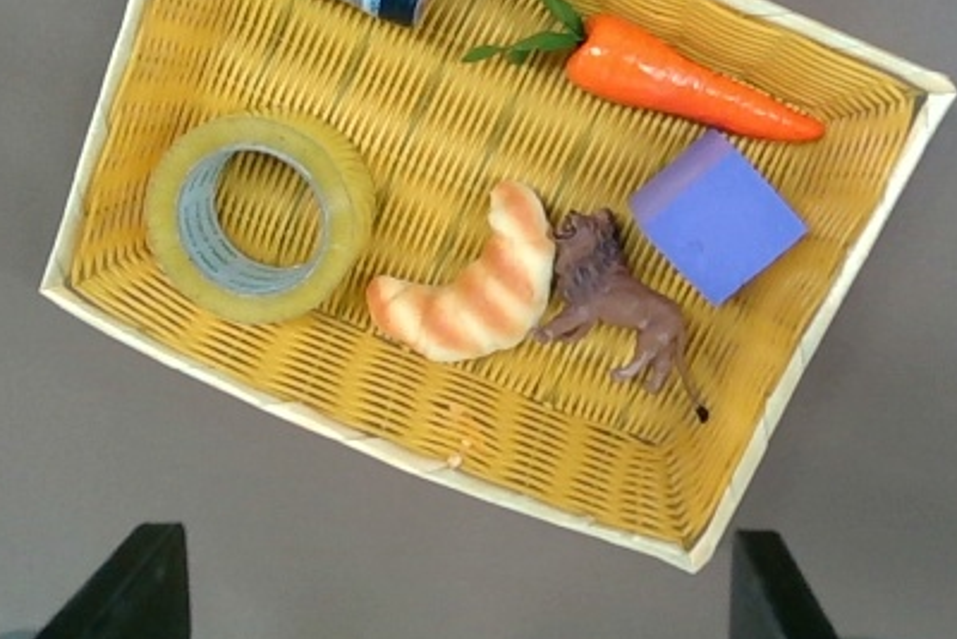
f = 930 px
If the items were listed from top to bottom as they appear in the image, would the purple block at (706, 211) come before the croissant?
yes
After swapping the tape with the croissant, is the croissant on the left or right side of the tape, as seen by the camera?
left
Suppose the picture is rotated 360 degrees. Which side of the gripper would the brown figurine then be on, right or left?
right
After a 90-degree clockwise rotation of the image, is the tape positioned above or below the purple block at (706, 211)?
above
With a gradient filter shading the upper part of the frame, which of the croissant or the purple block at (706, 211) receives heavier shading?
the purple block
